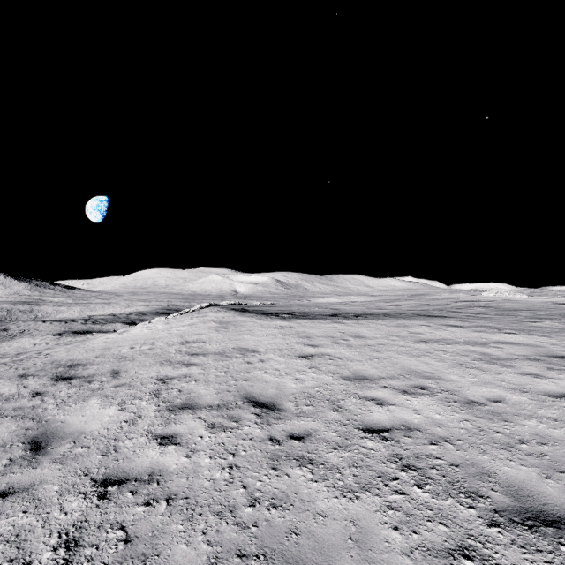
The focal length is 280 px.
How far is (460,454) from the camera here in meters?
4.12

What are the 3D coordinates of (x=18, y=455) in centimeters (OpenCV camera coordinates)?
(-455, 298, 488)

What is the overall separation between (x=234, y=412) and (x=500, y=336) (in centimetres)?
956

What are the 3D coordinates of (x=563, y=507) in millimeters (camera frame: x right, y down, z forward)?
(3122, 2495, 3137)

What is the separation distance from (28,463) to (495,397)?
8.60m

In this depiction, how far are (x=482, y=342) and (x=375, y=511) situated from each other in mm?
8368

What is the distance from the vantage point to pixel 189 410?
5922 millimetres

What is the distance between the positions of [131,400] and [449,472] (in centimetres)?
662

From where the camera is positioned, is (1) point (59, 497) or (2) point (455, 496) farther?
(1) point (59, 497)

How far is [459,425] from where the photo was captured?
16.1ft

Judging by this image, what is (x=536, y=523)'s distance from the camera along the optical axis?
296 centimetres

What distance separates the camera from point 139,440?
5.02 metres

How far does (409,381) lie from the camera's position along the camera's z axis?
22.0ft

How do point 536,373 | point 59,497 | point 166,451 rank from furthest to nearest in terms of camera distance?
point 536,373
point 166,451
point 59,497

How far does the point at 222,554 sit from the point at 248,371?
533 cm

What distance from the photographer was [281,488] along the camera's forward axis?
365 centimetres

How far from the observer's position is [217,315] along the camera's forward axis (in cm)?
1691

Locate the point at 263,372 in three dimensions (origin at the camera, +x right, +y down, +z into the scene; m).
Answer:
(-0.53, 2.52, 7.94)

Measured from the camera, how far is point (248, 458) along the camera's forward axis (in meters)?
4.30

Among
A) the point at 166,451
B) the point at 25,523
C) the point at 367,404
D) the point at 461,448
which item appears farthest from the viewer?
the point at 367,404

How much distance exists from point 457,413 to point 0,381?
1419 cm

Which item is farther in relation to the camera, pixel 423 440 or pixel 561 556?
pixel 423 440

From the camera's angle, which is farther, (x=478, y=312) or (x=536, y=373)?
(x=478, y=312)
